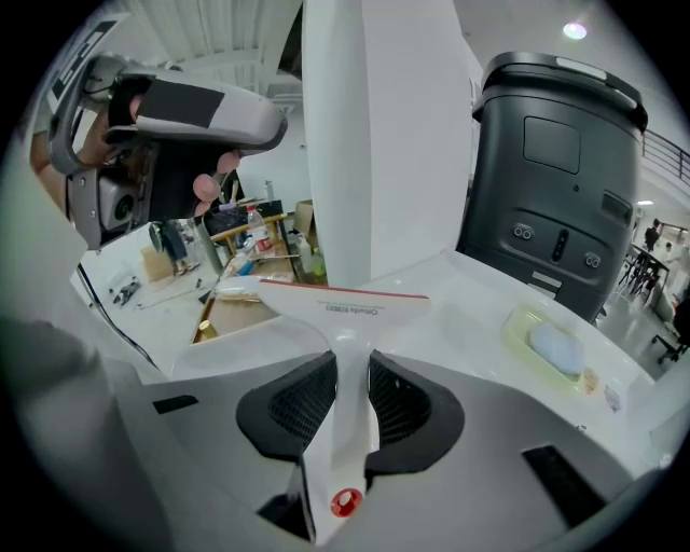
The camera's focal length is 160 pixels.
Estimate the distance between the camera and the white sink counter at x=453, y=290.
21.6 cm
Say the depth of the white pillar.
13.7 cm
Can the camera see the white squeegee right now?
yes
